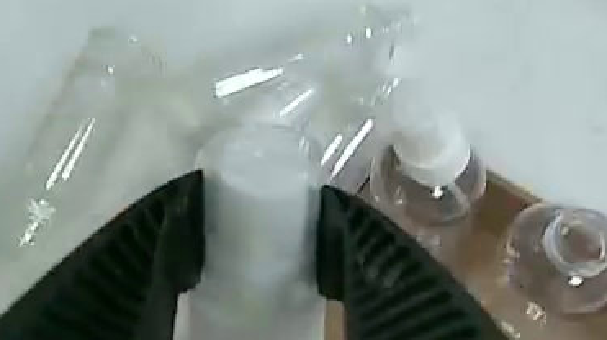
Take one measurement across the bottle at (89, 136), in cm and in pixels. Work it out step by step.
Physical size ~ 12.6 cm
Endpoints: (22, 248), (143, 47)
Size in pixels = sqrt((143 - 22)**2 + (248 - 47)**2) = 235 px
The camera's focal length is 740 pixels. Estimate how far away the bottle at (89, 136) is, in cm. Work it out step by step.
Depth = focal length * physical size / size in pixels = 740 * 12.6 / 235 = 39.7 cm
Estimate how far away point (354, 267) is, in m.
0.112
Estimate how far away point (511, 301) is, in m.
0.337
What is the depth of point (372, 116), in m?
0.388
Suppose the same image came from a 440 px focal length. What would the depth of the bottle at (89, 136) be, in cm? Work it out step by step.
Depth = focal length * physical size / size in pixels = 440 * 12.6 / 235 = 23.6 cm
